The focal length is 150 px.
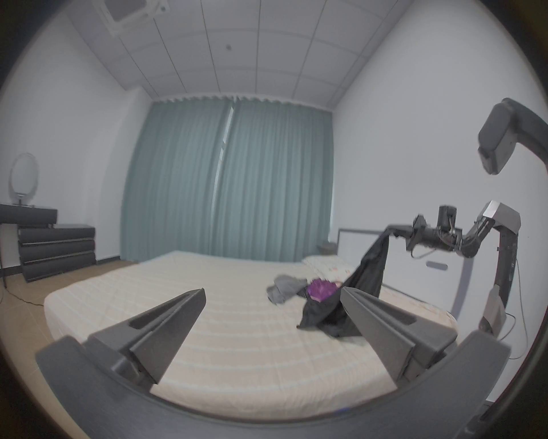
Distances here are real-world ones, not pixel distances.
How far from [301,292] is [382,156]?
1.354 m

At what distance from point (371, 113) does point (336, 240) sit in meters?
1.581

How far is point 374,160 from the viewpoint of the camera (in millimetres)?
1231

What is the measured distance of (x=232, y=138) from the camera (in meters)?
1.958

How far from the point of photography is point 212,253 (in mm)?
1887

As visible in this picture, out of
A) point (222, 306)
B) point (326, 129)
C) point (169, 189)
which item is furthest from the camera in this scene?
point (326, 129)

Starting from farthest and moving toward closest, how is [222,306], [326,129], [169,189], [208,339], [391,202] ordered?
[326,129]
[169,189]
[391,202]
[222,306]
[208,339]

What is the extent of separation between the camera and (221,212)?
1.917m

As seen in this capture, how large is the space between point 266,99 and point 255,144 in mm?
919

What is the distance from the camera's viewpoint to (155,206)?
181.2 cm

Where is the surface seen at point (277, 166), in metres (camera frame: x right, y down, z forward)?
(0.062, -0.751, 2.023)

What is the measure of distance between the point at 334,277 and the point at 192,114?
2.928 meters

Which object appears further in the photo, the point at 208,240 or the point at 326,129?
the point at 326,129

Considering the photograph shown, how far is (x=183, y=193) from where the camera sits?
1865 millimetres

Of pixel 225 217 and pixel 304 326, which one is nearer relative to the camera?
pixel 304 326

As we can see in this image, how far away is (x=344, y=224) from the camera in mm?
1714

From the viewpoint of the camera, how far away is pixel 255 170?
198.4 centimetres

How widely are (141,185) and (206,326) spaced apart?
240.5 centimetres

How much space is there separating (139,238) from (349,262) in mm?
2893

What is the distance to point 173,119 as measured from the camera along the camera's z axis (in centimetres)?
186.4

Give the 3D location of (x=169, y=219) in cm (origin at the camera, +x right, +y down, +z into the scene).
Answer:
(-147.2, -0.8, 183.5)

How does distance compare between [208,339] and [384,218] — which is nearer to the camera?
[208,339]

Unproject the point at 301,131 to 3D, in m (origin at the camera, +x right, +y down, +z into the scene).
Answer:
(0.434, -1.385, 2.085)
